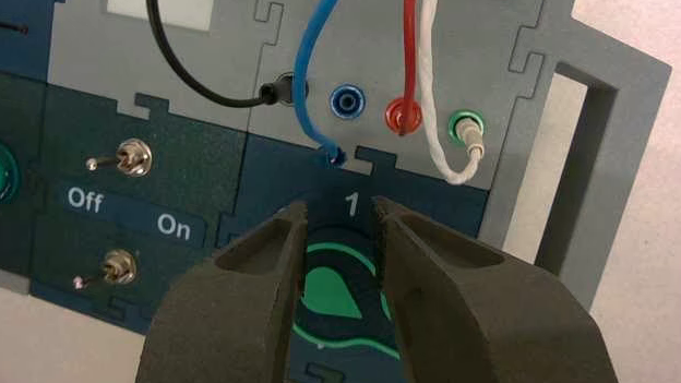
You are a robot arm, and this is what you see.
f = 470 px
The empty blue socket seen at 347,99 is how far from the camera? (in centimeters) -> 18.2cm
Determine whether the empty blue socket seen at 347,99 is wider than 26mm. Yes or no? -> no
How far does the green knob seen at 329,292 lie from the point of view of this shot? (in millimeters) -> 174mm
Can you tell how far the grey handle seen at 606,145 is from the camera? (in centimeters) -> 16.6cm
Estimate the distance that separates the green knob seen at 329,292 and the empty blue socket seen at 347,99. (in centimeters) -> 7.4cm
